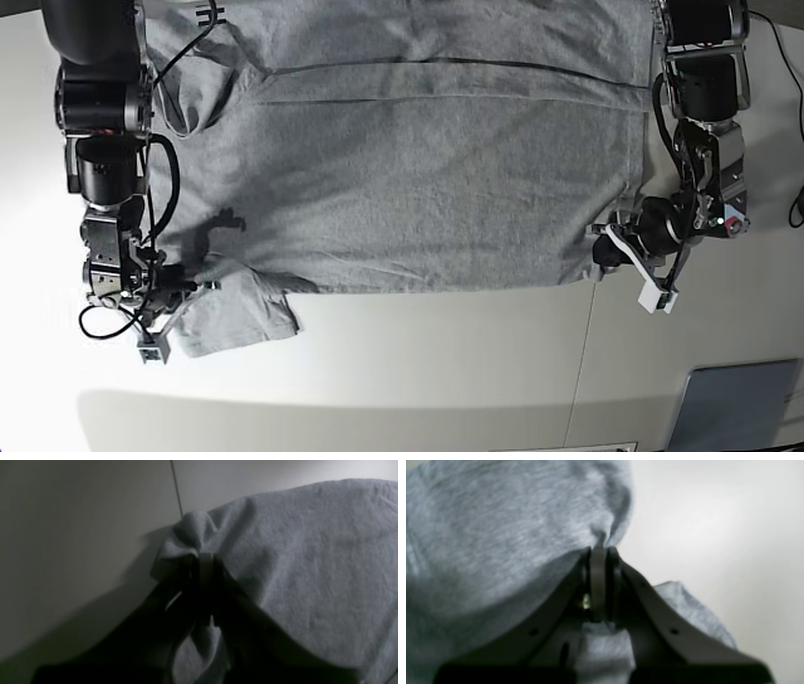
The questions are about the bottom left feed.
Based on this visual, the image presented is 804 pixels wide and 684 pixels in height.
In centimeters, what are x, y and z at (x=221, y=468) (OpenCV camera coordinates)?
(1.5, -8.2, 13.2)

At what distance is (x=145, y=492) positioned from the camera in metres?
0.117

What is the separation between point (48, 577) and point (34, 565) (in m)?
0.010

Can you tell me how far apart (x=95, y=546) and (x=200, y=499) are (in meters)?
0.080

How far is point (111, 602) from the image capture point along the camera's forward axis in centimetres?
10.9

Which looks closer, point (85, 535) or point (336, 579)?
point (85, 535)

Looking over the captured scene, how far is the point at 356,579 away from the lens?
0.172m

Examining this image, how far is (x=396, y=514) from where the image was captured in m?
0.187

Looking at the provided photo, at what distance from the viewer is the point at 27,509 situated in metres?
0.097

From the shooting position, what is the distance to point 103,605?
0.354 feet

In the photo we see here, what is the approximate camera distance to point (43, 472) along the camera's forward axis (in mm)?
100

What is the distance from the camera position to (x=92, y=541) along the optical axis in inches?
4.19

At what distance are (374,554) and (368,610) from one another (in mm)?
60

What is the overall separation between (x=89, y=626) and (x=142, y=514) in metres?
0.081

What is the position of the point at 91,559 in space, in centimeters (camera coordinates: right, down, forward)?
(-7.0, -0.9, 10.6)

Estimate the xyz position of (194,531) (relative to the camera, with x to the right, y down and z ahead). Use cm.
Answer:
(-0.5, -2.9, 11.7)

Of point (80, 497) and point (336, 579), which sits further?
point (336, 579)

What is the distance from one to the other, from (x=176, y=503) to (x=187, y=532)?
0.024 metres

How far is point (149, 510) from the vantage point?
0.118 m

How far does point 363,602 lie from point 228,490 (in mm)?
178
